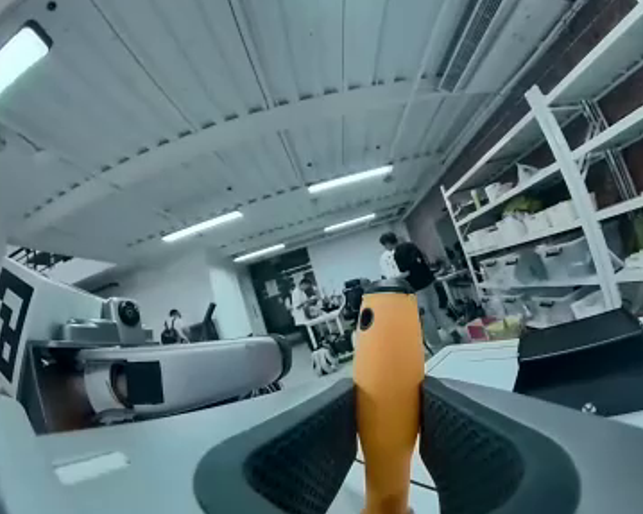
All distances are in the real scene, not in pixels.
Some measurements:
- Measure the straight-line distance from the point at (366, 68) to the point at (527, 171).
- 1.763 m
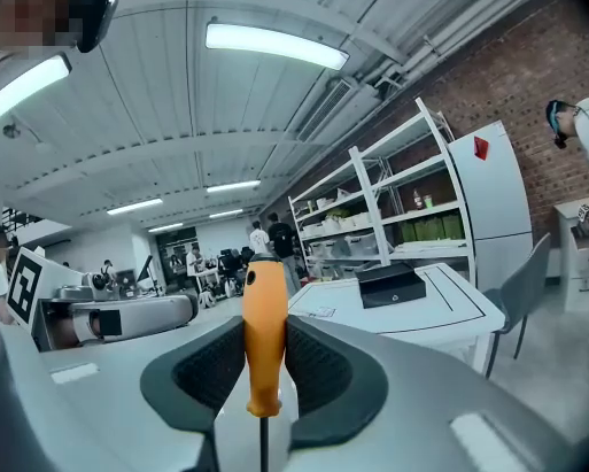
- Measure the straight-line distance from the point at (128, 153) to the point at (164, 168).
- 0.856 m
